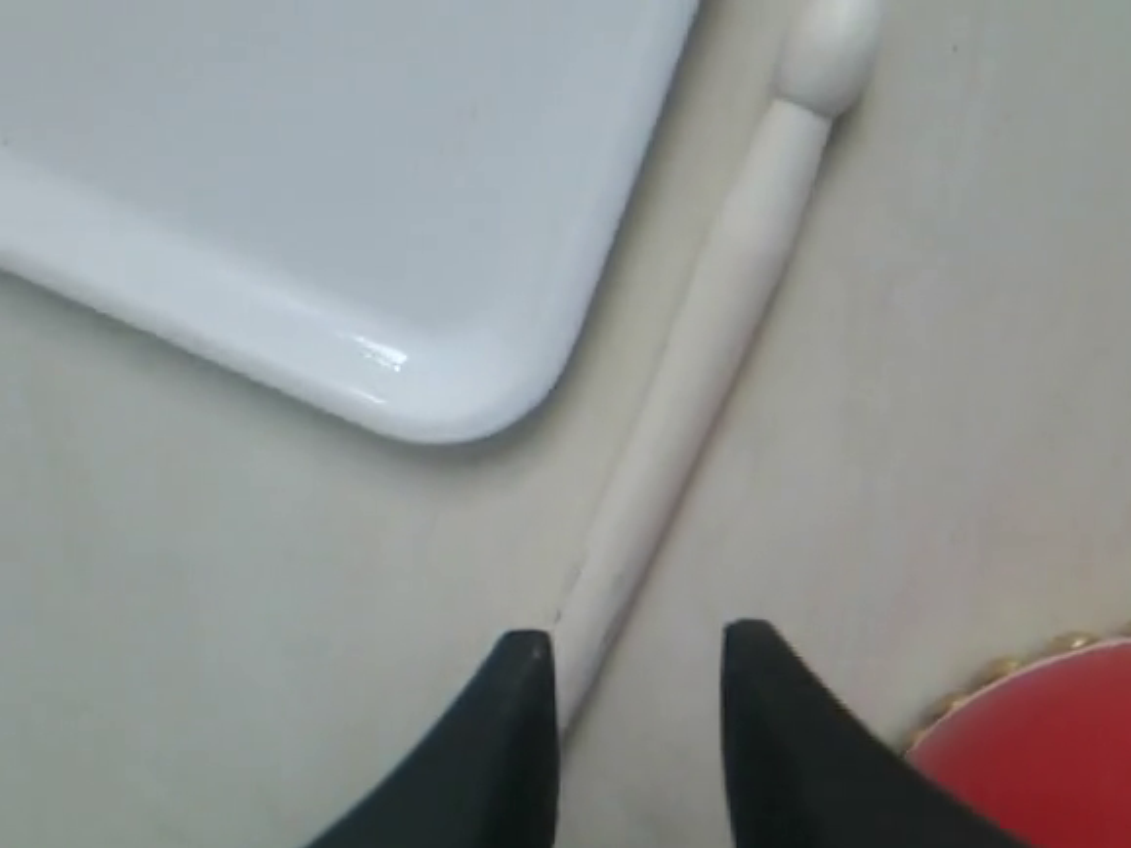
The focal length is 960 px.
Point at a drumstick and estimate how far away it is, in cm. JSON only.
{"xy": [831, 43], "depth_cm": 14.8}
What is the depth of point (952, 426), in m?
0.173
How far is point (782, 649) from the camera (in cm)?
10.8
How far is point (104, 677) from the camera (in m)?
0.252
